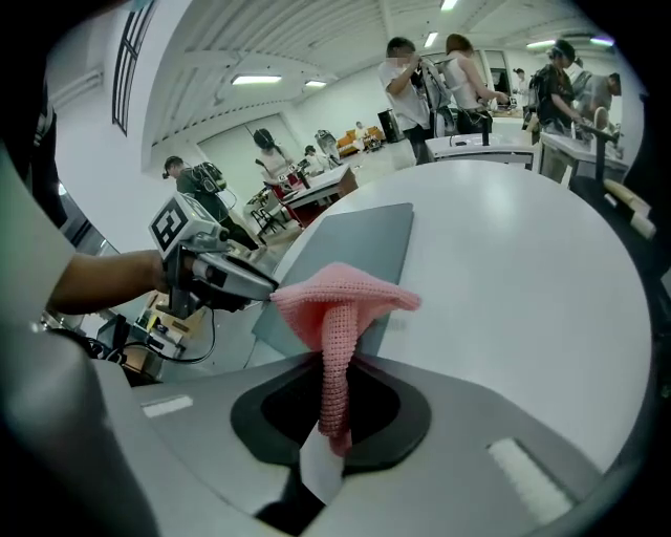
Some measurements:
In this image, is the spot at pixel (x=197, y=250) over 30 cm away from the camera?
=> Nope.
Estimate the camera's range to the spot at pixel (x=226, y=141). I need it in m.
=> The depth is 2.743 m.
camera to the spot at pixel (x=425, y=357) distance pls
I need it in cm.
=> Depth: 9.0 cm.
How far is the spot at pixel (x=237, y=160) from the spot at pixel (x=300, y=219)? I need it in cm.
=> Around 328.2 cm, point to point.
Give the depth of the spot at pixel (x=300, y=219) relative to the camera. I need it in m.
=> The depth is 1.618 m.
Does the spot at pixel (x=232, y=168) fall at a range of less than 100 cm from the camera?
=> Nope.
